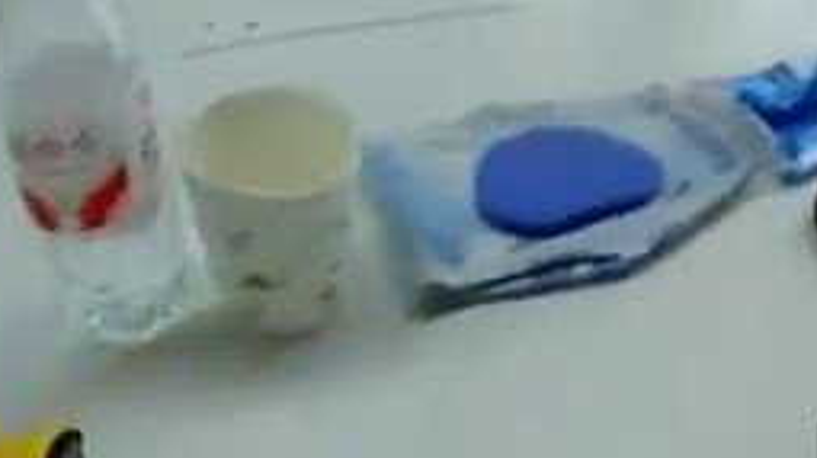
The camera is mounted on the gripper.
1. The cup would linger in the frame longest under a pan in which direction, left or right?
Left
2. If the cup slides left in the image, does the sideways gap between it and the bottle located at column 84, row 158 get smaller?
Yes
